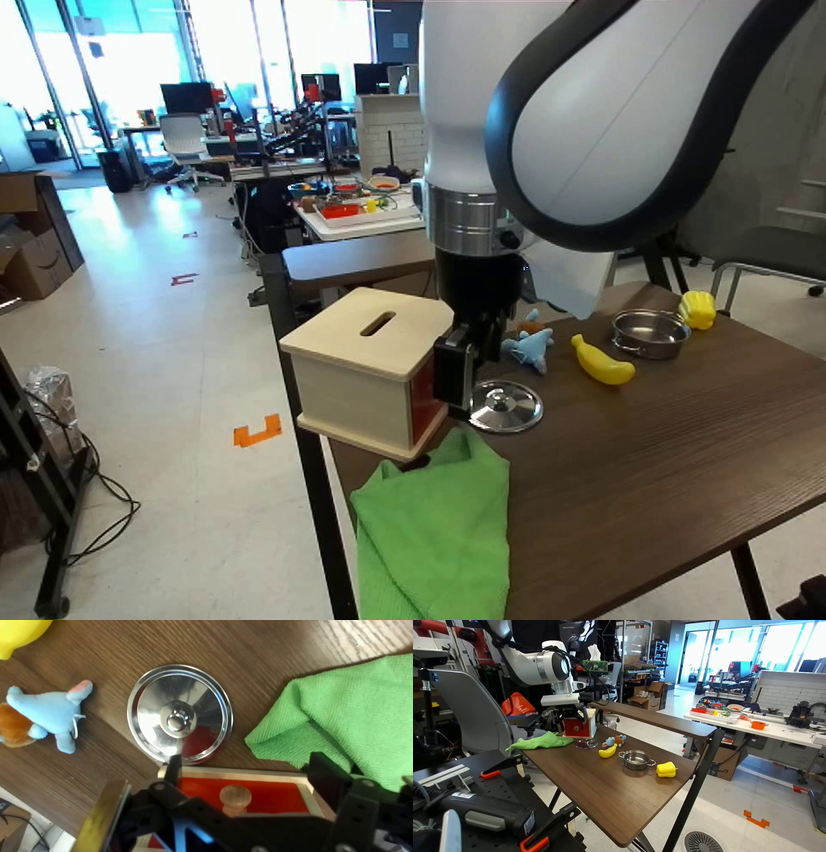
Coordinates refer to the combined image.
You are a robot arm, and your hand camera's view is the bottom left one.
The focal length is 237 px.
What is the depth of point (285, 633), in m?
0.185
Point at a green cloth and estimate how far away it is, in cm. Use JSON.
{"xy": [348, 716], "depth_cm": 17.7}
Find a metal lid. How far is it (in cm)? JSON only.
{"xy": [179, 713], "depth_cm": 21.8}
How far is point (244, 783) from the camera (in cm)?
21.6
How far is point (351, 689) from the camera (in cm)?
17.4
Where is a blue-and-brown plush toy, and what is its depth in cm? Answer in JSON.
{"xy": [49, 713], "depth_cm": 20.0}
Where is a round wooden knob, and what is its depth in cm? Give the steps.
Location: (235, 796)
Opposite edges: (222, 802), (251, 796)
Size in the image = √((251 - 222)² + (802 - 796)²) = 30 px
Physical size ≈ 2.3 cm
Depth = focal length × physical size / size in the image = 237 × 2.3 / 30 = 18.2 cm
